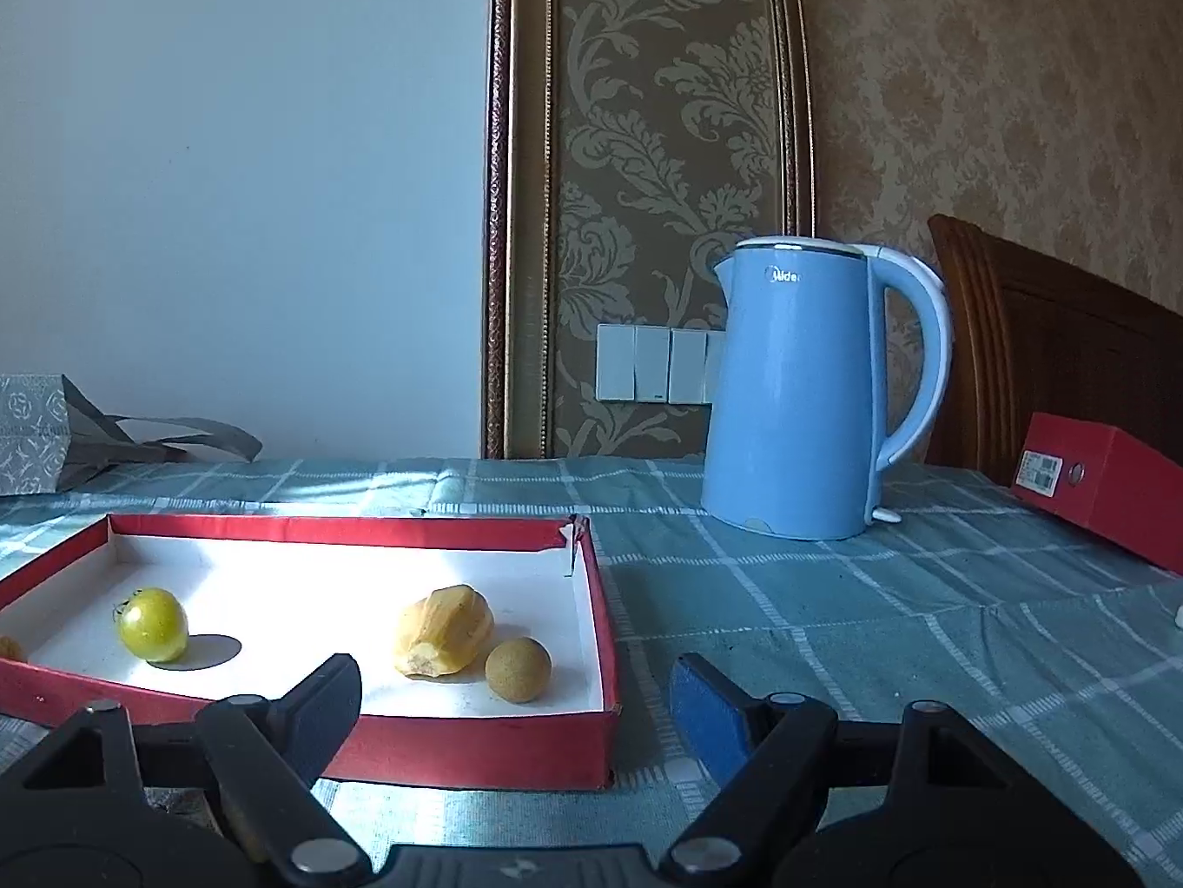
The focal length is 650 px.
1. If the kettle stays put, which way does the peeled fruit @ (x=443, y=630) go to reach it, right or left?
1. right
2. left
1.
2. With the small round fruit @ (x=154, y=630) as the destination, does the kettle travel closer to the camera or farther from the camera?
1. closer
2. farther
1.
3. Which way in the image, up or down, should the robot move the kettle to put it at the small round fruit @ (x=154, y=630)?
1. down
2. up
1.
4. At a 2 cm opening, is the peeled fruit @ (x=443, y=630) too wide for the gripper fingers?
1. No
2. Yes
2.
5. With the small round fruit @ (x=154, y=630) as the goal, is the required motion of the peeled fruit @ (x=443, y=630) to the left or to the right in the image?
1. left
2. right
1.
